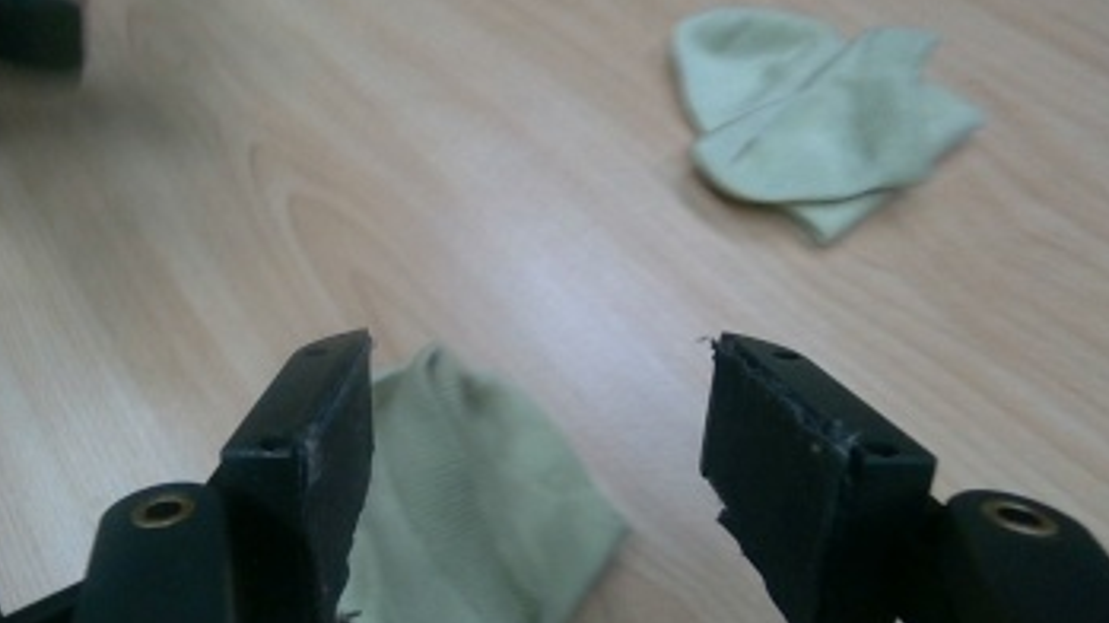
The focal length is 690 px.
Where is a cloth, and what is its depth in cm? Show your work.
Location: (827, 125)
Edge pixels: (686, 112), (951, 147)
Size in pixels = √((951 - 686)² + (147 - 112)²) = 267 px
Real size ≈ 9.0 cm
Distance from the camera = focal length × real size / size in pixels = 690 × 9.0 / 267 = 23.3 cm
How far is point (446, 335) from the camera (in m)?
0.209
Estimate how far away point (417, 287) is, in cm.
21.7
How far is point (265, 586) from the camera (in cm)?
7.5
